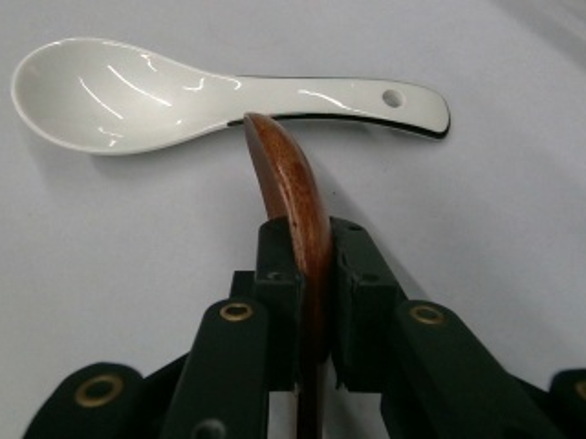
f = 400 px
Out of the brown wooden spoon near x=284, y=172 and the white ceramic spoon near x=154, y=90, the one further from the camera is the white ceramic spoon.
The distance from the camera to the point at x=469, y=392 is 5.2 centimeters.
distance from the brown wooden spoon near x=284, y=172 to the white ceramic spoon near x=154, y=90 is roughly 6.5 centimeters
